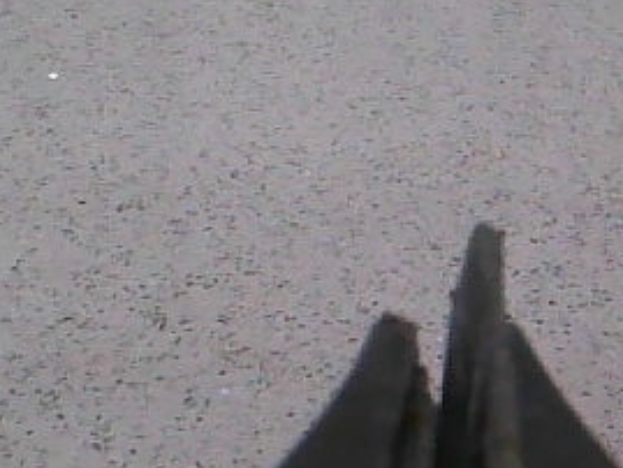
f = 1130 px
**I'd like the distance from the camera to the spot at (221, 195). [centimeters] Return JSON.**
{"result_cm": 42.4}

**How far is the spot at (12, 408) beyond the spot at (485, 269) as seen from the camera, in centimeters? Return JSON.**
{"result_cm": 22.2}

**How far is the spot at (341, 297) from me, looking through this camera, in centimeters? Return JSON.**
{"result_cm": 38.1}

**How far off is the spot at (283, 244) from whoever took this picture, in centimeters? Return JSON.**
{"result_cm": 40.3}

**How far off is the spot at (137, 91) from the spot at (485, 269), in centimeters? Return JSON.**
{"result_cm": 37.5}

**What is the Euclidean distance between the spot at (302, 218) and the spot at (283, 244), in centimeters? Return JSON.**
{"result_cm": 1.6}

